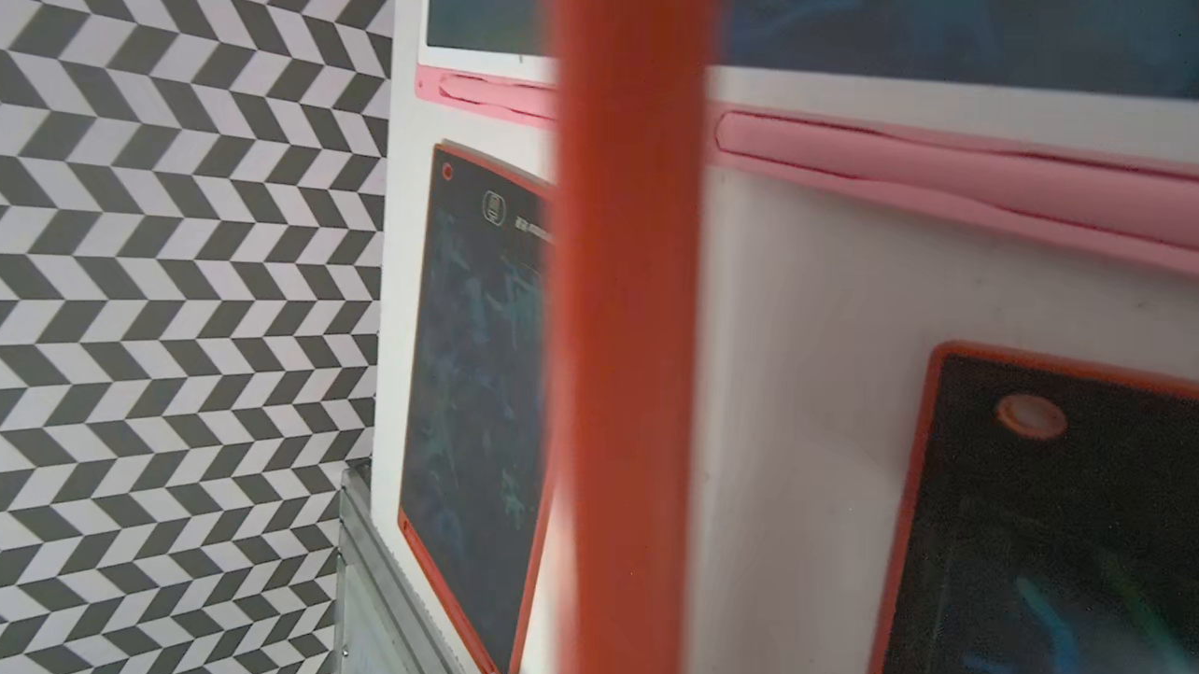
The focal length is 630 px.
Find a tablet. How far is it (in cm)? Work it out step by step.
Pixel: (472, 459)
Edges: (463, 643), (500, 163)
Apparent size = √((500 − 463)² + (643 − 163)²) = 481 px
True size ≈ 21.4 cm
Depth = focal length × true size / apparent size = 630 × 21.4 / 481 = 28.0 cm
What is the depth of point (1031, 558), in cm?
12.0
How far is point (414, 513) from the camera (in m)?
0.356
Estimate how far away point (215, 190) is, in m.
0.387
